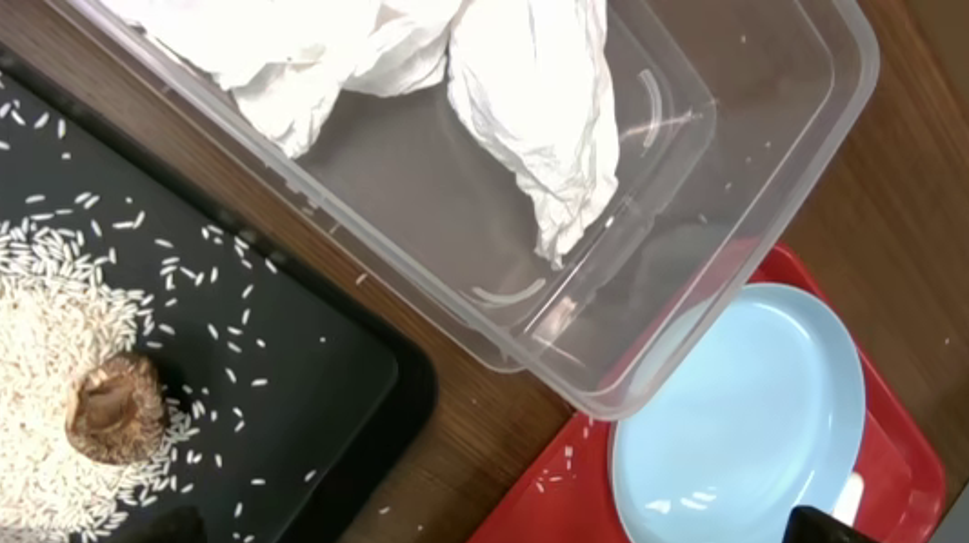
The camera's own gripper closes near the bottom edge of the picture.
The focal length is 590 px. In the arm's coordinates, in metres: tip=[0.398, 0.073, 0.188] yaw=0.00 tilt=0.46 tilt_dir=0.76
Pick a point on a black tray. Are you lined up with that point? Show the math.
Black tray: at (317, 364)
Where the gripper would land: (356, 342)
Offset right in the picture ≈ -0.018 m
Offset up in the picture ≈ -0.009 m
Picture right, in the arm's axes = (cos(yaw), sin(yaw)) = (cos(0.00), sin(0.00)) = (1.000, 0.000)
Picture up, in the arm's axes = (-sin(yaw), cos(yaw)) = (0.000, 1.000)
Move = offset right · picture right + offset up · picture up = -0.018 · (1.000, 0.000) + (-0.009) · (0.000, 1.000) = (-0.018, -0.009) m
New position = tip + move = (0.398, 0.073) + (-0.018, -0.009) = (0.380, 0.064) m
Distance to move = √((-0.018)² + (-0.009)²) = 0.02012 m
Lined up (within 0.02 m)? 0.02012 ≥ 0.02, so no
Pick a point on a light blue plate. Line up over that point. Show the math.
Light blue plate: at (742, 436)
Where the gripper would land: (356, 342)
Offset right in the picture ≈ 0.232 m
Offset up in the picture ≈ -0.070 m
Picture right, in the arm's axes = (cos(yaw), sin(yaw)) = (cos(0.00), sin(0.00)) = (1.000, 0.000)
Picture up, in the arm's axes = (-sin(yaw), cos(yaw)) = (0.000, 1.000)
Move = offset right · picture right + offset up · picture up = 0.232 · (1.000, 0.000) + (-0.070) · (0.000, 1.000) = (0.232, -0.070) m
New position = tip + move = (0.398, 0.073) + (0.232, -0.070) = (0.630, 0.003) m
Distance to move = √(0.232² + (-0.070)²) = 0.242 m
Lined up already (within 0.02 m)? 0.242 ≥ 0.02, so no
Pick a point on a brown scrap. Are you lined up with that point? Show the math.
Brown scrap: at (111, 404)
Where the gripper would land: (356, 342)
Offset right in the picture ≈ -0.096 m
Offset up in the picture ≈ -0.016 m
Picture right, in the arm's axes = (cos(yaw), sin(yaw)) = (cos(0.00), sin(0.00)) = (1.000, 0.000)
Picture up, in the arm's axes = (-sin(yaw), cos(yaw)) = (0.000, 1.000)
Move = offset right · picture right + offset up · picture up = -0.096 · (1.000, 0.000) + (-0.016) · (0.000, 1.000) = (-0.096, -0.016) m
New position = tip + move = (0.398, 0.073) + (-0.096, -0.016) = (0.302, 0.057) m
Distance to move = √((-0.096)² + (-0.016)²) = 0.097 m
Lined up (within 0.02 m)? 0.097 ≥ 0.02, so no
